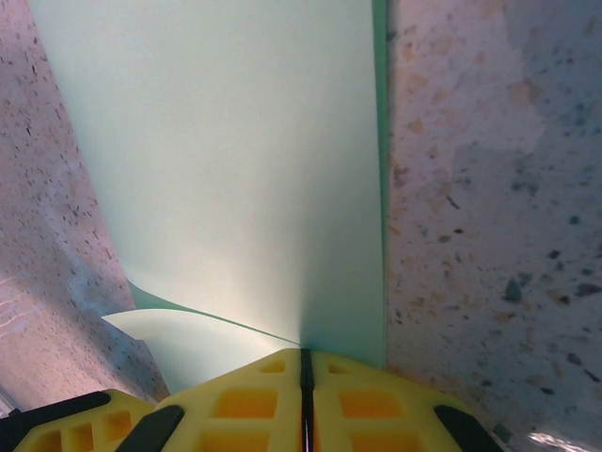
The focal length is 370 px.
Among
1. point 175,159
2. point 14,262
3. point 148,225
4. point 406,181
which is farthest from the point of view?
point 14,262

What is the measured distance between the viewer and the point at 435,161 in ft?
0.186

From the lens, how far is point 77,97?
10.5 centimetres

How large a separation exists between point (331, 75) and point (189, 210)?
0.054 metres

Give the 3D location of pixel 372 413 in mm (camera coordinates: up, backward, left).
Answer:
(-35, -70, -13)

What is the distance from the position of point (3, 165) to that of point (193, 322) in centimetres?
12.1

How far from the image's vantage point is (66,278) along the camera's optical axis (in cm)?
17.4

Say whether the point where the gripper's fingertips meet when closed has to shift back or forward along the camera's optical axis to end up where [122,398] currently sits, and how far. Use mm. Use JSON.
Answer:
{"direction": "forward", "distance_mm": 53}

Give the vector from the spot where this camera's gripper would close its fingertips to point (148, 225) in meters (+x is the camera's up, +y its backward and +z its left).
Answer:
(0.036, -0.018, 0.048)

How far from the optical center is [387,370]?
0.262 feet

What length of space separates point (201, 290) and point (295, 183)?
0.053m

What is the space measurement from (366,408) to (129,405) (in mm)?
115

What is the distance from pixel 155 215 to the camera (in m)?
0.106

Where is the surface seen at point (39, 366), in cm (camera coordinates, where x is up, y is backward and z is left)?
(-11.2, -29.9, 21.6)

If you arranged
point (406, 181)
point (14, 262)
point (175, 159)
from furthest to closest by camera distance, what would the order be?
point (14, 262)
point (175, 159)
point (406, 181)

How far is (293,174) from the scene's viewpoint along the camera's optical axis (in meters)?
0.072

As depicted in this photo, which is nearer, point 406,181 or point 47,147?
point 406,181

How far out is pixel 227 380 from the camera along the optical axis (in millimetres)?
71

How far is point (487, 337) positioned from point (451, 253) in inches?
0.65

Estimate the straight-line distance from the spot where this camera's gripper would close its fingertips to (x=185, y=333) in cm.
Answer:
5.3

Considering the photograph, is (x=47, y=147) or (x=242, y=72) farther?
(x=47, y=147)

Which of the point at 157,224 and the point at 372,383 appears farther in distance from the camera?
the point at 157,224

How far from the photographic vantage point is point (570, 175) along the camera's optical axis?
4.8cm

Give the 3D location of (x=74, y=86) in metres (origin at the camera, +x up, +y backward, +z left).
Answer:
(0.041, -0.104, 0.065)

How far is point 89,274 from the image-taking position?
0.155 meters

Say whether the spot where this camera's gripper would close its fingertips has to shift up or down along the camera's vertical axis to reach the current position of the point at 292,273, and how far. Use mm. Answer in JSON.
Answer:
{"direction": "up", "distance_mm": 25}

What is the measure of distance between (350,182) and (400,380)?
0.129 ft
